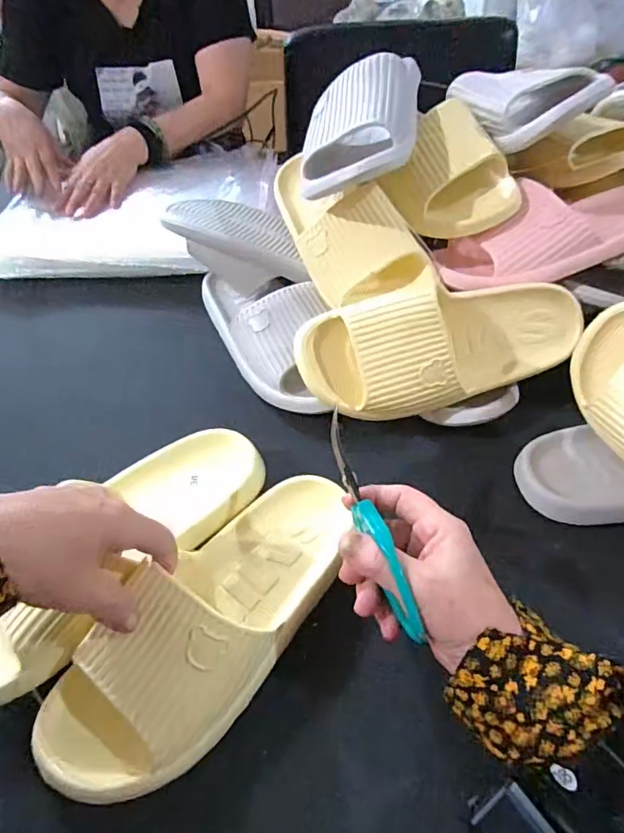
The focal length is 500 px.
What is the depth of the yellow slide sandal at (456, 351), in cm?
43.5
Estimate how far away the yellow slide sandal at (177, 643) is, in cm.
34.0
